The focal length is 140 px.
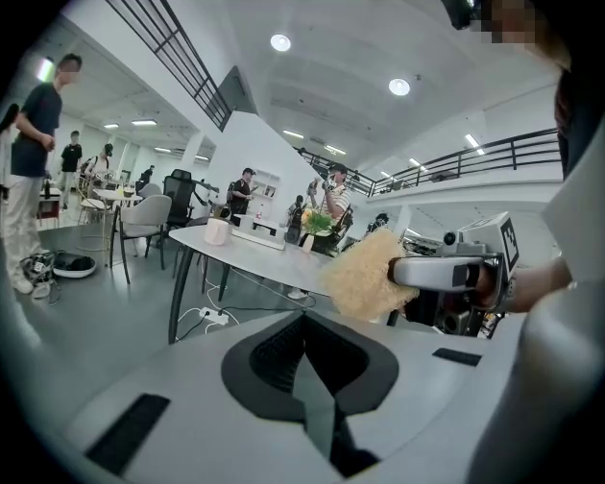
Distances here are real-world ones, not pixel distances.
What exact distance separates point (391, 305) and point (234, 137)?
504.5 centimetres

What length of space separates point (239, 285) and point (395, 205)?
14.799 ft

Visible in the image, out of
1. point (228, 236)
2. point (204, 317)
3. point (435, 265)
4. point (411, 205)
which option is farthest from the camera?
point (411, 205)

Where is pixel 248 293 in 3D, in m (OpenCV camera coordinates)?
(-0.594, 0.566, 1.490)

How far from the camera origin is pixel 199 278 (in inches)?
53.94

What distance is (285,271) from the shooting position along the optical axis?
1.763 ft

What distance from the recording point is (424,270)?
0.341ft

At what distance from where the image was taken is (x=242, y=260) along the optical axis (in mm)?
489

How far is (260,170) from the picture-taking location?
3.657 meters

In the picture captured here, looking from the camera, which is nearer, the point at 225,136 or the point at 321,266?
the point at 321,266

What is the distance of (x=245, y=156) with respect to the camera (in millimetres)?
3574

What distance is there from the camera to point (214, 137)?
3239 millimetres

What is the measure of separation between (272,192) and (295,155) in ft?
4.167

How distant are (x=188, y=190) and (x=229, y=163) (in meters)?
2.143

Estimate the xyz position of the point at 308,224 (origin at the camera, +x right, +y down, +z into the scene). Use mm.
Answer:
(41, -116, 934)

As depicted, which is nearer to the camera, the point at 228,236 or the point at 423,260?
the point at 423,260

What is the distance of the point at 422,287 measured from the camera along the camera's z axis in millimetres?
103

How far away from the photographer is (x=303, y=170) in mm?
3805

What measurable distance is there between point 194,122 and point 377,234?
4313 mm

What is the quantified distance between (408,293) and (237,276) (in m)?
1.932

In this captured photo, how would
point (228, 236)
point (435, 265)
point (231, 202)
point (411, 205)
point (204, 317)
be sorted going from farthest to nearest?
point (411, 205) > point (231, 202) > point (204, 317) > point (228, 236) > point (435, 265)

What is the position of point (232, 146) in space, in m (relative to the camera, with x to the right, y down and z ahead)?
(-2.020, -2.779, 3.515)

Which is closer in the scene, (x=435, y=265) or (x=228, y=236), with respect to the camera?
(x=435, y=265)
